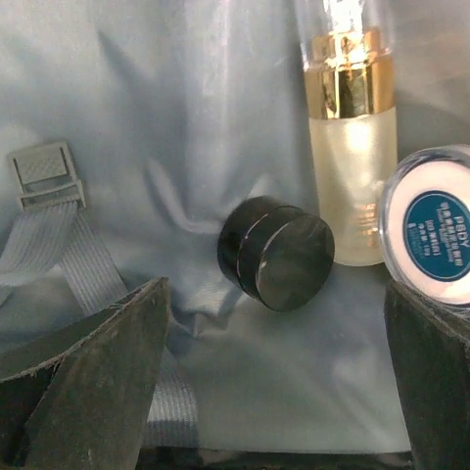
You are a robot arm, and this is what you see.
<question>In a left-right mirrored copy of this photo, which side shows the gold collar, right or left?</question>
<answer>left</answer>
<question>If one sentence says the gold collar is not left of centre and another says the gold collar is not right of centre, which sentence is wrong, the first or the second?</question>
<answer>the second</answer>
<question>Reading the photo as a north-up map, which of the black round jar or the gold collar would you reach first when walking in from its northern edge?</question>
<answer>the gold collar</answer>
